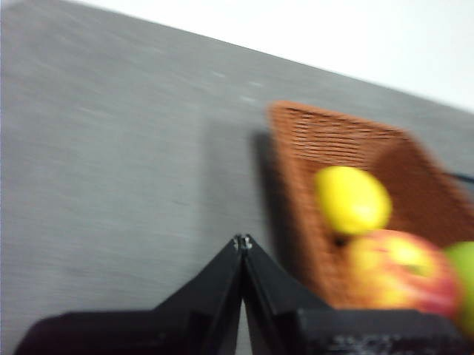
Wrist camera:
Input: How far to the side of the end effector does the lemon at (x=354, y=201) lie?
Output: 8.7 cm to the right.
Input: Which way should I jog the tool to line it up with the wicker basket at (x=316, y=138), left or right?
Output: Right.
Input: Would the gripper still be short of the wicker basket at (x=316, y=138) after advancing 50 cm in the direction it points?
Output: No.
